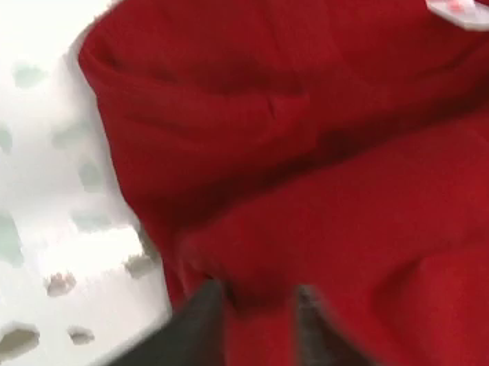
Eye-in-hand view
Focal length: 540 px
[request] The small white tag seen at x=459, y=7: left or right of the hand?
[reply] right
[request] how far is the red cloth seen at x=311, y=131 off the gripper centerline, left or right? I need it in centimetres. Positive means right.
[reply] 2
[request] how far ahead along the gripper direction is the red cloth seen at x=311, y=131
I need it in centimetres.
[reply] 9
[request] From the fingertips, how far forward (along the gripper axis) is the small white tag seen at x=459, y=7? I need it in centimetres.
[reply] 15
